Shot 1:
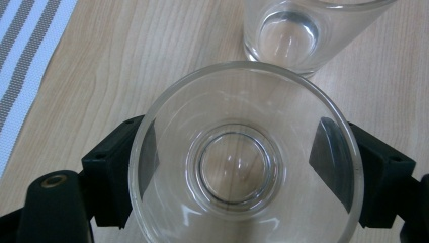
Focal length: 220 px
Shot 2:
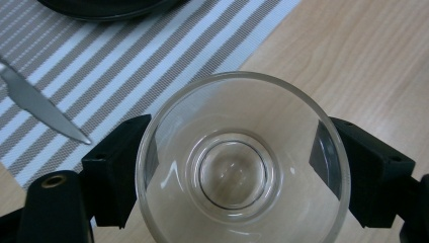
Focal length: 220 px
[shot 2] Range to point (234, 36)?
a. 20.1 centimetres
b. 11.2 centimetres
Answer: a.
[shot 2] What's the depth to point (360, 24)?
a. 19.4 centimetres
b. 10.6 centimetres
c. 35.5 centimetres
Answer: a.
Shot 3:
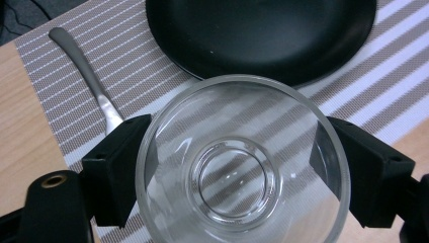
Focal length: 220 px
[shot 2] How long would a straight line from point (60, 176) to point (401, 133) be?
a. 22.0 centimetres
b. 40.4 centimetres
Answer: a.
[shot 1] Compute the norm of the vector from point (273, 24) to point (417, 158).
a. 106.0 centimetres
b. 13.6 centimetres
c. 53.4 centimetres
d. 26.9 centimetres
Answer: b.
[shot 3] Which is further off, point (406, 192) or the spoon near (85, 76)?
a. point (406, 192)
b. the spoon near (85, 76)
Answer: b.
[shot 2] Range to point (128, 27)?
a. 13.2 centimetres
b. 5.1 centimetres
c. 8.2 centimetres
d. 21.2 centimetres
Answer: d.
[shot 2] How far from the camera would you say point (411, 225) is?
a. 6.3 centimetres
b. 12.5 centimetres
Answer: a.
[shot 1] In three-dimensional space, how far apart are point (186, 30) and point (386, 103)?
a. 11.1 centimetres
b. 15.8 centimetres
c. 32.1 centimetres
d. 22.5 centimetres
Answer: b.
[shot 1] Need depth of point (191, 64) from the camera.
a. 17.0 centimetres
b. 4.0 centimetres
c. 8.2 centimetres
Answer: a.
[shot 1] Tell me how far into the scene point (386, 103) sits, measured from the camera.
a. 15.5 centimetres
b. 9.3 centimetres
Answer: a.
